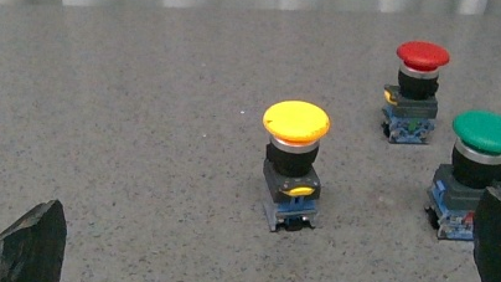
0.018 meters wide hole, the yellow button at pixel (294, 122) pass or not no
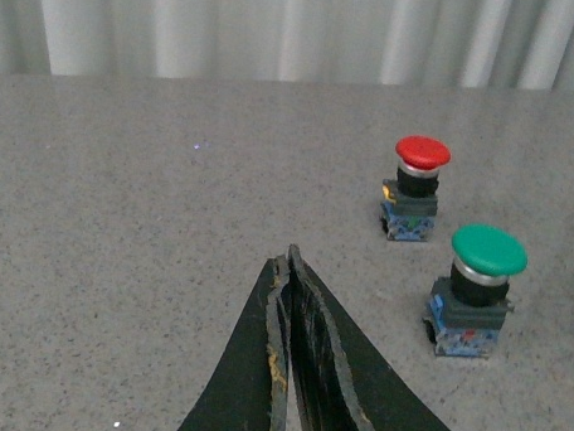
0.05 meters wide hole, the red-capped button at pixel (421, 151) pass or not yes
